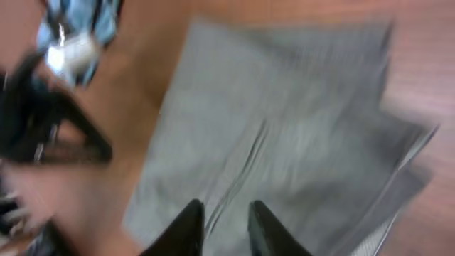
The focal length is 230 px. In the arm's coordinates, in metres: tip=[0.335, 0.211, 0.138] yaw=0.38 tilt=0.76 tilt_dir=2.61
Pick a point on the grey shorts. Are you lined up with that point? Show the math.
Grey shorts: pixel (284, 121)
Spot straight below the gripper: (302, 183)
Error right in the image ≈ -0.015 m
Error up in the image ≈ 0.061 m
Image right, in the arm's axes = (cos(yaw), sin(yaw)) = (cos(0.38), sin(0.38)) = (0.929, 0.371)
Image up, in the arm's axes = (-sin(yaw), cos(yaw)) = (-0.371, 0.929)
Move = error right × image right + error up × image up = -0.015 × (0.929, 0.371) + 0.061 × (-0.371, 0.929) = (-0.037, 0.051) m
Goal = tip + move = (0.335, 0.211) + (-0.037, 0.051) = (0.298, 0.262) m
Length of the move = √((-0.037)² + 0.051²) = 0.063 m
Lined up (within 0.02 m)? 0.063 ≥ 0.02, so no
